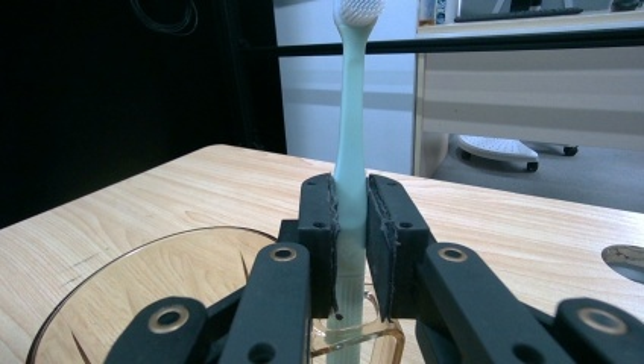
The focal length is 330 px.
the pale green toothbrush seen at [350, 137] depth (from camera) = 0.097 m
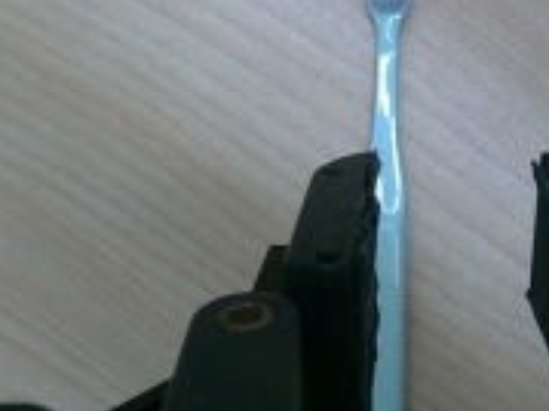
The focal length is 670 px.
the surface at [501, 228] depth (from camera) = 0.178 m
